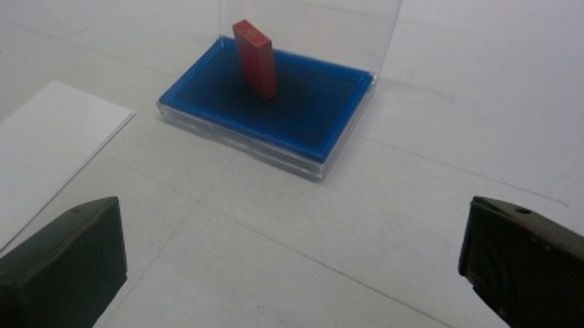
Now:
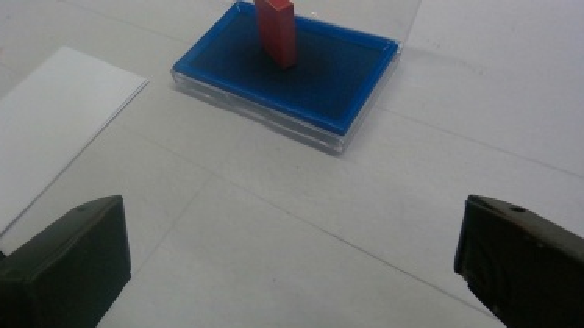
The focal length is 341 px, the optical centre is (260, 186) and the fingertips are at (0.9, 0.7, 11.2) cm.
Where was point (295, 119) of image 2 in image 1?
[277, 148]
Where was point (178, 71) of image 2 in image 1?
[164, 103]
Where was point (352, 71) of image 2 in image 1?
[330, 101]
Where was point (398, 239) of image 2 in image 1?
[380, 263]
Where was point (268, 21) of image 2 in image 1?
[249, 56]
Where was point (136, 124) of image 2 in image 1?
[123, 155]
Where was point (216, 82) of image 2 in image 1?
[200, 113]
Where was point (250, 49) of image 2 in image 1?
[233, 82]
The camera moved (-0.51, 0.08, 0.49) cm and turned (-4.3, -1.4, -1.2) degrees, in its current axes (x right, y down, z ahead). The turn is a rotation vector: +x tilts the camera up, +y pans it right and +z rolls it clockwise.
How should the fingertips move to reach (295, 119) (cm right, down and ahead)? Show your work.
In image 1: (277, 148)
Lens distortion: small
Without the rotation = (277, 148) rotated by (4.3, 1.4, 1.2) degrees = (287, 122)
Parallax in x = 287 - 295 = -8 px, too small to triangulate
Depth ~ 20.7 cm
Right of the camera = (x - centre x) * depth / focal length = (295 - 260) * 20.7 / 341 = 2.1 cm
Down from the camera = (y - centre y) * depth / focal length = (119 - 186) * 20.7 / 341 = -4.1 cm
From the fingertips = (right, down, depth) - fingertips = (2.1, -4.1, 20.7) - (0.9, 0.7, 11.2) = (1.2, -4.8, 9.5) cm
Between the fingers? no
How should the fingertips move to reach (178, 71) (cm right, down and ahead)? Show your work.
In image 1: (164, 103)
Lens distortion: small
Without the rotation = (164, 103) rotated by (4.3, 1.4, 1.2) degrees = (173, 74)
Parallax in x = 173 - 178 = -5 px, too small to triangulate
Depth ~ 23.9 cm
Right of the camera = (x - centre x) * depth / focal length = (178 - 260) * 23.9 / 341 = -5.7 cm
Down from the camera = (y - centre y) * depth / focal length = (71 - 186) * 23.9 / 341 = -8.1 cm
From the fingertips = (right, down, depth) - fingertips = (-5.7, -8.1, 23.9) - (0.9, 0.7, 11.2) = (-6.6, -8.8, 12.7) cm
Between the fingers? no
